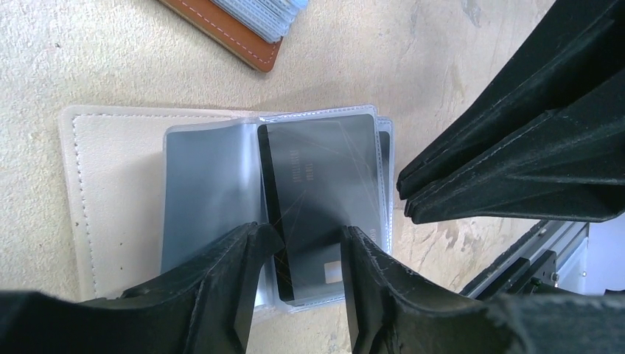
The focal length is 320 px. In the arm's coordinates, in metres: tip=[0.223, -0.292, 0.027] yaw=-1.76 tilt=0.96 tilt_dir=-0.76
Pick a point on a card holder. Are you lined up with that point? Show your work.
Card holder: pixel (110, 192)
Going straight down, the gripper lands at: (299, 230)
Error right in the picture ≈ -0.072 m
Error up in the picture ≈ 0.021 m
Picture right, in the arm's axes = (cos(yaw), sin(yaw)) = (cos(-1.76), sin(-1.76)) = (-0.188, -0.982)
Picture up, in the arm's axes = (-sin(yaw), cos(yaw)) = (0.982, -0.188)
Move = error right × picture right + error up × picture up = -0.072 × (-0.188, -0.982) + 0.021 × (0.982, -0.188) = (0.034, 0.067) m
Goal = tip + move = (0.223, -0.292) + (0.034, 0.067) = (0.257, -0.225) m
Distance to move = √(0.034² + 0.067²) = 0.075 m
Lined up (within 0.02 m)? 0.075 ≥ 0.02, so no
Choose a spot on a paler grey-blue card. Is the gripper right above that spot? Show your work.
Paler grey-blue card: pixel (210, 192)
Going straight down, the gripper lands at: (299, 230)
Error right in the picture ≈ -0.037 m
Error up in the picture ≈ 0.019 m
Picture right, in the arm's axes = (cos(yaw), sin(yaw)) = (cos(-1.76), sin(-1.76)) = (-0.188, -0.982)
Picture up, in the arm's axes = (-sin(yaw), cos(yaw)) = (0.982, -0.188)
Move = error right × picture right + error up × picture up = -0.037 × (-0.188, -0.982) + 0.019 × (0.982, -0.188) = (0.026, 0.033) m
Goal = tip + move = (0.223, -0.292) + (0.026, 0.033) = (0.249, -0.259) m
Distance to move = √(0.026² + 0.033²) = 0.042 m
Lined up (within 0.02 m)? 0.042 ≥ 0.02, so no
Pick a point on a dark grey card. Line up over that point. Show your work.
Dark grey card: pixel (324, 184)
Going straight down, the gripper lands at: (299, 230)
Error right in the picture ≈ 0.011 m
Error up in the picture ≈ 0.020 m
Picture right, in the arm's axes = (cos(yaw), sin(yaw)) = (cos(-1.76), sin(-1.76)) = (-0.188, -0.982)
Picture up, in the arm's axes = (-sin(yaw), cos(yaw)) = (0.982, -0.188)
Move = error right × picture right + error up × picture up = 0.011 × (-0.188, -0.982) + 0.020 × (0.982, -0.188) = (0.018, -0.015) m
Goal = tip + move = (0.223, -0.292) + (0.018, -0.015) = (0.241, -0.307) m
Distance to move = √(0.018² + (-0.015)²) = 0.023 m
Lined up before moving (within 0.02 m)? 0.023 ≥ 0.02, so no
